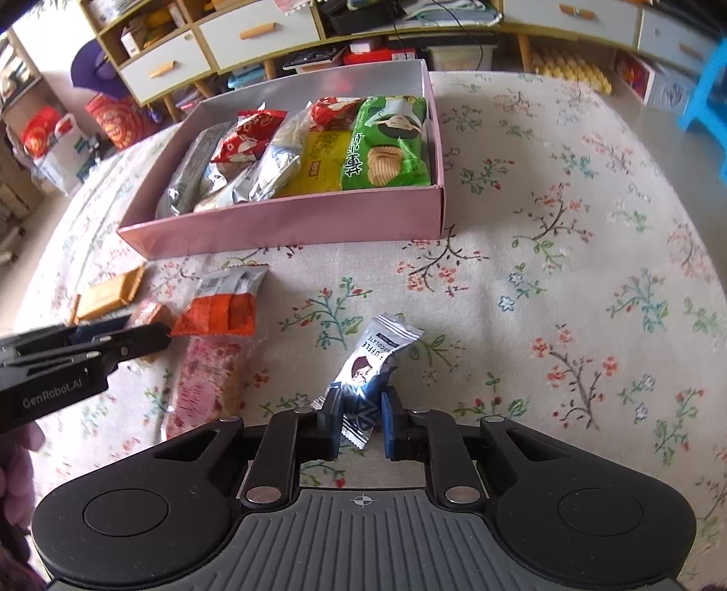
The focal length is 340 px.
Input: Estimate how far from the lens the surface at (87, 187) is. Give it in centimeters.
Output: Roughly 38.6 centimeters.
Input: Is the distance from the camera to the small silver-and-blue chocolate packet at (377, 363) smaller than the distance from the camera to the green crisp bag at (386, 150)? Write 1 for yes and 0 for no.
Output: 1
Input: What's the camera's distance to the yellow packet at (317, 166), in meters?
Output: Roughly 0.224 meters.
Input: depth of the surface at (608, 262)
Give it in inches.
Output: Roughly 6.9 inches.
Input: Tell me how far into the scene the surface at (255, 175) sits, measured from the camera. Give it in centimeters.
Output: Roughly 21.9 centimeters.
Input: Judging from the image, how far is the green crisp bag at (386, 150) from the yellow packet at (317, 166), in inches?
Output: Roughly 2.1 inches.
